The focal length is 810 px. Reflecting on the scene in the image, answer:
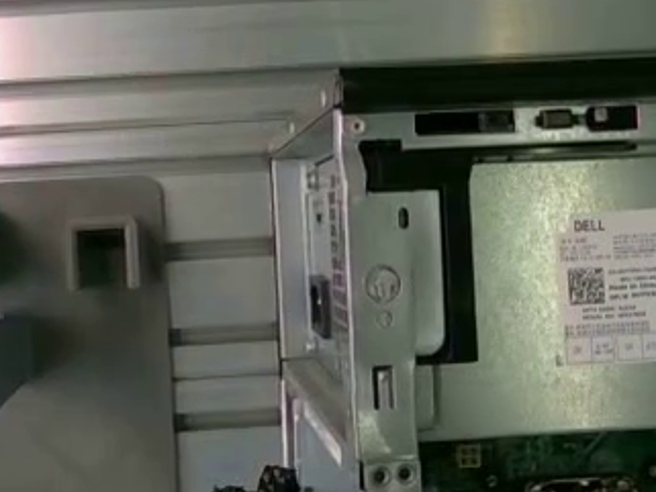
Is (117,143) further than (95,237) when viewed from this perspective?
Yes

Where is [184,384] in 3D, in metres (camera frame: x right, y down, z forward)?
(-0.067, 0.065, 0.375)

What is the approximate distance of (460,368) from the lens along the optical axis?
9.10 inches

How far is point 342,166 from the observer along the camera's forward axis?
0.215 m

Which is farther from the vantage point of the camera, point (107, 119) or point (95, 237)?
point (107, 119)

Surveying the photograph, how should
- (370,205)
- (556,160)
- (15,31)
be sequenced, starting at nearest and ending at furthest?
(370,205) < (556,160) < (15,31)

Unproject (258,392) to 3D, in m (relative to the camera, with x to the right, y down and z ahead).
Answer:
(-0.033, 0.068, 0.381)

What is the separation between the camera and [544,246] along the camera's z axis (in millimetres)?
235

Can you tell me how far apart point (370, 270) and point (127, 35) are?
0.700ft

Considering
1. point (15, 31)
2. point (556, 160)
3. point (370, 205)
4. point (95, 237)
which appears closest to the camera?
point (370, 205)

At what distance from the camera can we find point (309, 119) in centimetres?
25.3

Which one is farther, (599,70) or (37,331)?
(37,331)

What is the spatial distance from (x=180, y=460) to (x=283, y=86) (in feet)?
0.594

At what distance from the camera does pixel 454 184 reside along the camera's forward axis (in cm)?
22.0

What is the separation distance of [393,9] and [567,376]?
21.6cm

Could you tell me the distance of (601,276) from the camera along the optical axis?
0.238 meters

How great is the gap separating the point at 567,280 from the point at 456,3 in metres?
0.203

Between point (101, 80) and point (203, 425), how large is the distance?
169mm

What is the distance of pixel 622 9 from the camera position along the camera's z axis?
409 millimetres

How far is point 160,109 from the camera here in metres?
0.371

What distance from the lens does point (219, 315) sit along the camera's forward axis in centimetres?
37.7

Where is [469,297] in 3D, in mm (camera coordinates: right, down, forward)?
(36, 13, 221)
